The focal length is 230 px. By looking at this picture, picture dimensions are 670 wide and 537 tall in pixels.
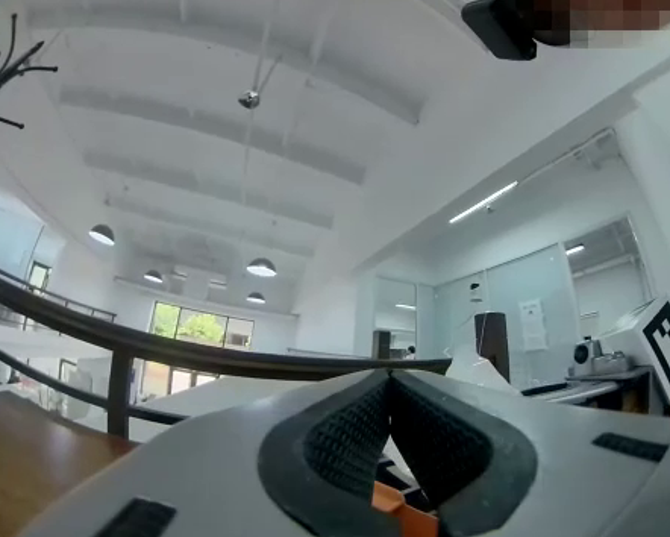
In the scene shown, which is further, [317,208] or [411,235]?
[317,208]

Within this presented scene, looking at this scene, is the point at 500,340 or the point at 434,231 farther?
the point at 434,231

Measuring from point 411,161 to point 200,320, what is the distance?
7312 mm

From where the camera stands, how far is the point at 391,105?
2.693 meters

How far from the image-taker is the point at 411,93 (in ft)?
8.469

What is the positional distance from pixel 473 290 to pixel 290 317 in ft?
21.859

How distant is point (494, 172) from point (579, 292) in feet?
14.107

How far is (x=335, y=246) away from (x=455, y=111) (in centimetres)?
376.3

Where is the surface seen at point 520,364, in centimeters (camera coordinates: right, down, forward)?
(296.9, 165.6, 282.0)

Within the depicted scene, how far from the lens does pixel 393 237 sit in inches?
122.06

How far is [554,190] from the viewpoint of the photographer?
262.8cm

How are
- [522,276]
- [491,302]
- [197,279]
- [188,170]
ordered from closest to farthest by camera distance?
[522,276] < [491,302] < [188,170] < [197,279]

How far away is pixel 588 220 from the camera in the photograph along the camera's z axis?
207.7cm

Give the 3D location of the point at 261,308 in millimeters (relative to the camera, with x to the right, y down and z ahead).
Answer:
(-2392, 1288, 7462)

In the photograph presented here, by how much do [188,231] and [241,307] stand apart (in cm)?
276.6

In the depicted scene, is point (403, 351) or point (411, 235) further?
point (403, 351)

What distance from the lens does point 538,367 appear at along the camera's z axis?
2509mm

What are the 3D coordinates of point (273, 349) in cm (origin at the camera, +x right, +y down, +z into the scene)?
(-198.8, 254.1, 716.3)

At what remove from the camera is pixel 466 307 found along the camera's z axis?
4.191 m

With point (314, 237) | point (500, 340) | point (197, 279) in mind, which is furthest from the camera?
point (197, 279)

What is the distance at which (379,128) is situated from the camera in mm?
3251

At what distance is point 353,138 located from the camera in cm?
355.0

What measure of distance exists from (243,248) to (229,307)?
196.2 centimetres
